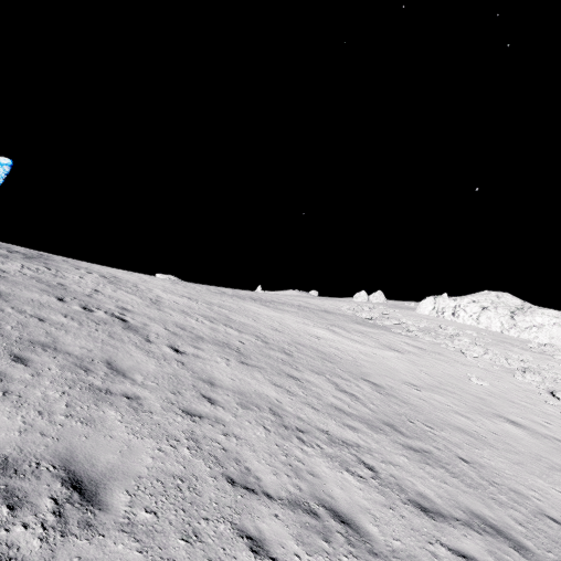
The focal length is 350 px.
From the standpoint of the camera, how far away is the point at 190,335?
14.2m

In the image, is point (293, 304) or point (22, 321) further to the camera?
point (293, 304)

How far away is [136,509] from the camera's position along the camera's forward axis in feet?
15.0

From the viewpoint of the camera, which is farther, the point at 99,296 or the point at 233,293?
the point at 233,293

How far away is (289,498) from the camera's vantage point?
6.01 m

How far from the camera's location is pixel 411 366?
20365mm

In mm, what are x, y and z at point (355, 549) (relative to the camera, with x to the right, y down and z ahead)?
(1149, 4131, 5364)

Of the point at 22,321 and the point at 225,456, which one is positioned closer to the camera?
the point at 225,456

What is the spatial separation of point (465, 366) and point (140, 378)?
2173cm

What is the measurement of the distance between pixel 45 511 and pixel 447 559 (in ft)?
20.2

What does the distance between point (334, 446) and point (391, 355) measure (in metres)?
14.4

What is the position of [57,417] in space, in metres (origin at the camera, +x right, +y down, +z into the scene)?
(-3.62, 2.26, 5.86)

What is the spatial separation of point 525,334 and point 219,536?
3987 cm

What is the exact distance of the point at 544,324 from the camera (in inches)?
1367

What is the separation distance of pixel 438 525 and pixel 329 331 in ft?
58.3

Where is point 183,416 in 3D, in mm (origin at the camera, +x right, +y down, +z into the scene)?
(-2003, 2870, 7422)

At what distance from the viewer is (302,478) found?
6.73 meters

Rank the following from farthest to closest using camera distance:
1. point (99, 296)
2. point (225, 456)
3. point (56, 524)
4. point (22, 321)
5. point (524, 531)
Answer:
point (99, 296) > point (22, 321) > point (524, 531) > point (225, 456) > point (56, 524)

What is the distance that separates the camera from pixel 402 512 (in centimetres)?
679

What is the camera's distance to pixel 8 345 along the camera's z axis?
7.85m

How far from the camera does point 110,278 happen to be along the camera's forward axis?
23429 mm

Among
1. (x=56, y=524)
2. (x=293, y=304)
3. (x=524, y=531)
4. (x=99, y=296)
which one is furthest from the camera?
(x=293, y=304)

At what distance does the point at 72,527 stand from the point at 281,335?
1591 cm
